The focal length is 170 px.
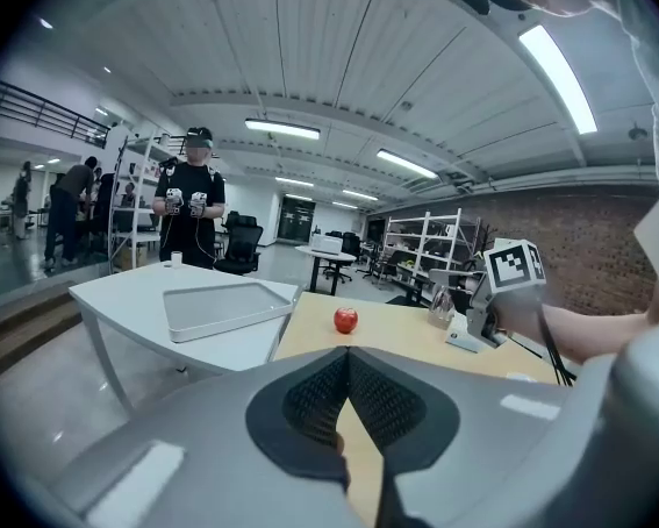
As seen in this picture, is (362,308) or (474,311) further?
(362,308)

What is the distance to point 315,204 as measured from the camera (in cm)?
548.5

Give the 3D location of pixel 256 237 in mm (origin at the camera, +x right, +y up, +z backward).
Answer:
(-1084, 385, -2500)

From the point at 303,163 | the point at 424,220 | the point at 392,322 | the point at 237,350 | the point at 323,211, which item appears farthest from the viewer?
the point at 323,211

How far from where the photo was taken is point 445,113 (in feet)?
4.92

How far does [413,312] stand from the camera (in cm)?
80.1

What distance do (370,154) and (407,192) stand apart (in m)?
1.99

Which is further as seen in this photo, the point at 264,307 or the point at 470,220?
the point at 470,220

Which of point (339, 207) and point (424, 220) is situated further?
point (339, 207)

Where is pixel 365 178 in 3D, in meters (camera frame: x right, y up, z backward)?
(0.991, 2.424, -4.590)

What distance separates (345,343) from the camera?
486mm

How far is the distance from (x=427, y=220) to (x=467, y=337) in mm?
3711

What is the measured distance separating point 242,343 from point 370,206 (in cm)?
554.1

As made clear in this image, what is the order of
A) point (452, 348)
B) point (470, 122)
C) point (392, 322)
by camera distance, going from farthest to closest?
point (470, 122) > point (392, 322) > point (452, 348)

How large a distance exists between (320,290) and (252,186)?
4.00 m

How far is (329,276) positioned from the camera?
424.2 centimetres

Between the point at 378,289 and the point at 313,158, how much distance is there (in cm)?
346.2

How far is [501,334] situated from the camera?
0.20 metres

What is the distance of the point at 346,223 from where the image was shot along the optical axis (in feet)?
18.84

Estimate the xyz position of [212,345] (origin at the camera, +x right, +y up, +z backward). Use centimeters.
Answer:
(-27.5, -18.9, -34.9)

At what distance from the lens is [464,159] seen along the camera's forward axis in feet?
7.35

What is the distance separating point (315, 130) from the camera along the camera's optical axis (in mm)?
2211

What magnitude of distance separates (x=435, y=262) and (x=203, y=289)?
4338mm
